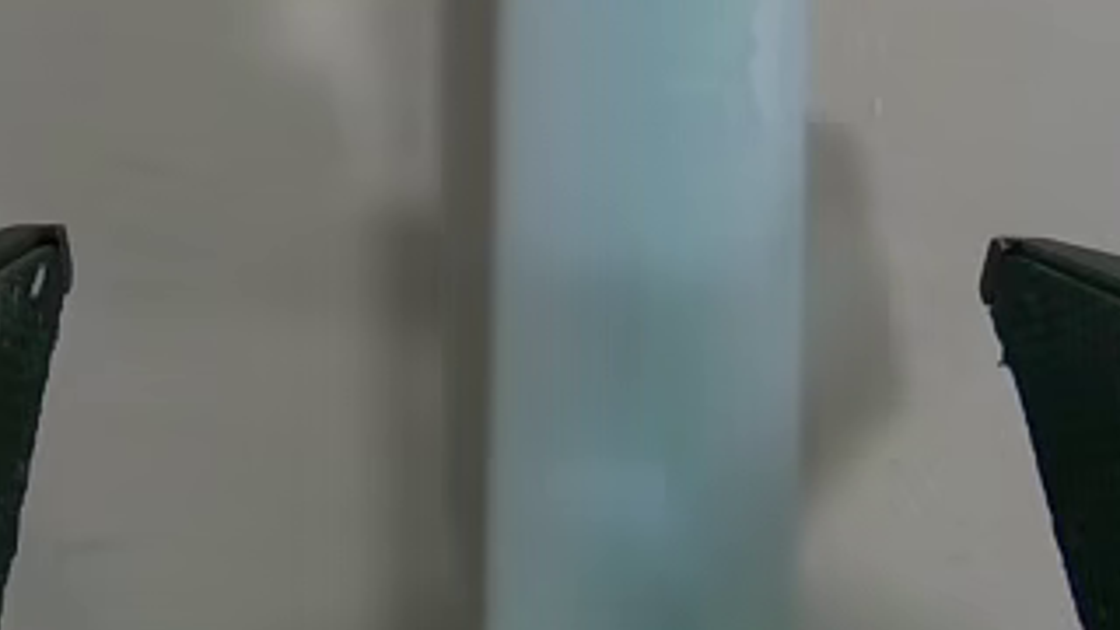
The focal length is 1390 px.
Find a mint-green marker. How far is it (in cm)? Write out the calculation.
Pixel: (642, 246)
Edges: (498, 63), (806, 68)
Size in the image = √((806 - 498)² + (68 - 63)²) = 308 px
Real size ≈ 2.5 cm
Distance = focal length × real size / size in the image = 1390 × 2.5 / 308 = 11.3 cm
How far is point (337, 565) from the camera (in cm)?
12.9
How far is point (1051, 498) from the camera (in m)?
0.094
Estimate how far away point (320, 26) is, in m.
0.131
